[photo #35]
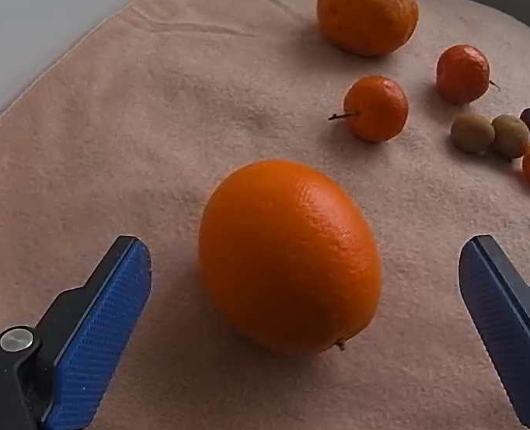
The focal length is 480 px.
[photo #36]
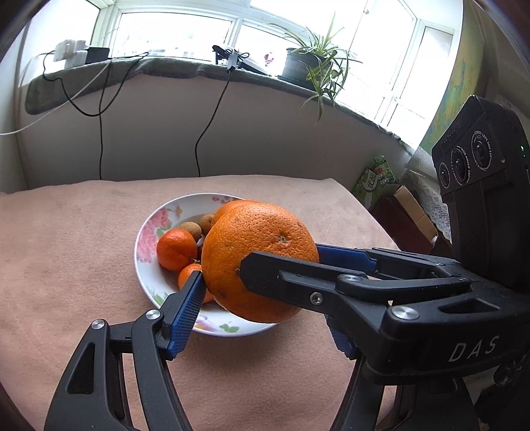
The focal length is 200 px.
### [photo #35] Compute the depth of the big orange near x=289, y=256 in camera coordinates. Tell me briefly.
Its depth is about 0.150 meters.

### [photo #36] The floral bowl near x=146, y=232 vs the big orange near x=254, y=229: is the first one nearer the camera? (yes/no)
no

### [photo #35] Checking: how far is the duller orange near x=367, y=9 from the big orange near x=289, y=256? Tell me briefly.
That's roughly 0.209 meters.

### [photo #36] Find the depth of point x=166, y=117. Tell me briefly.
Roughly 0.348 meters from the viewpoint.

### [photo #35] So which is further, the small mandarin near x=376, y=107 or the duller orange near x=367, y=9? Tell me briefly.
the duller orange

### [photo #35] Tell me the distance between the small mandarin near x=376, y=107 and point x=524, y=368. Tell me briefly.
They're about 0.192 meters apart.

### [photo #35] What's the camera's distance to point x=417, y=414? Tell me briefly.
Its depth is about 0.174 meters.

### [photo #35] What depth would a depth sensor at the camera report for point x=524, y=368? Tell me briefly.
0.078 meters, roughly.

